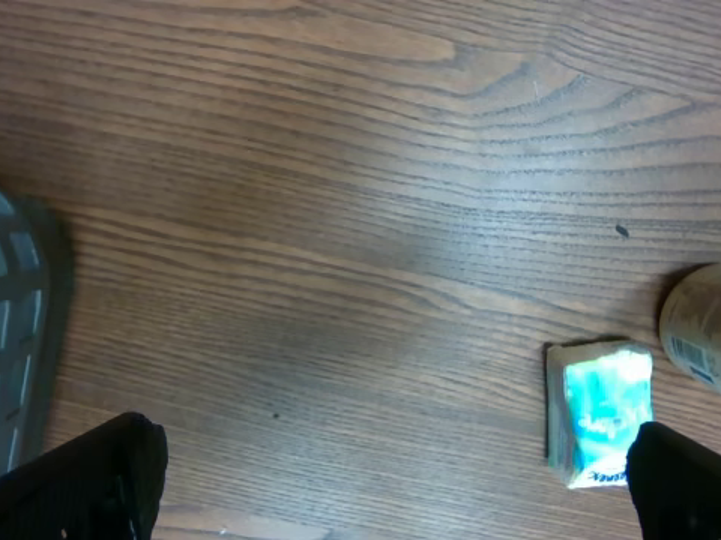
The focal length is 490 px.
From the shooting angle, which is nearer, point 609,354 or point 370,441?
point 609,354

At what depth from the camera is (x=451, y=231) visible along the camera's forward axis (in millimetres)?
262

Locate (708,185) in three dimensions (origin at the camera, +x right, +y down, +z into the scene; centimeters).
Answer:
(19.0, -4.7, 25.3)

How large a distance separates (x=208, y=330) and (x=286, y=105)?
0.424 ft

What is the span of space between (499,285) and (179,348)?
0.594ft

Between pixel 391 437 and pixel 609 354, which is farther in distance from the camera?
pixel 391 437

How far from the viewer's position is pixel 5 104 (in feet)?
0.863

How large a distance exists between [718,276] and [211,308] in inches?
10.52

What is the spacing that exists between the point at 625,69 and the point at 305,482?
0.950 feet

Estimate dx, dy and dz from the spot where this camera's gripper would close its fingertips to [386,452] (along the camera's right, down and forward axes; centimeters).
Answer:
(1.0, 7.2, 18.7)

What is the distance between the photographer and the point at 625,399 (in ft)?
0.789

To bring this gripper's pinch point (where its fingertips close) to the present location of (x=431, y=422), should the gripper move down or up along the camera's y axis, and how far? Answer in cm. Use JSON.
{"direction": "down", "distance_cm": 5.4}

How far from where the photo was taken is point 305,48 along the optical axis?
0.829 feet

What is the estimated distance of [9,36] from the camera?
258mm

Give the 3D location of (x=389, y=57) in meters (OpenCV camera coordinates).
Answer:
(0.015, -0.110, 0.251)

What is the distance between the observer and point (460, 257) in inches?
10.39

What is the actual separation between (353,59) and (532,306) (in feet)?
0.537

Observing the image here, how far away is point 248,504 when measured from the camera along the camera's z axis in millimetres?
290

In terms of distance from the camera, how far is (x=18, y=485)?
0.067 metres

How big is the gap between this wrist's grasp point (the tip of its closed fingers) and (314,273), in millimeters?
179

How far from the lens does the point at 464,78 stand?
251 millimetres

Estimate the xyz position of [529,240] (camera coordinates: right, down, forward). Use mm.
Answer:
(93, -16, 261)

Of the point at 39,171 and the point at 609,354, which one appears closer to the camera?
the point at 609,354

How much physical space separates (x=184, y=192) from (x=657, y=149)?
25.5 cm

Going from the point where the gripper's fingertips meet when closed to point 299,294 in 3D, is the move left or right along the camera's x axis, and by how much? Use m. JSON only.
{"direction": "left", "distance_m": 0.038}
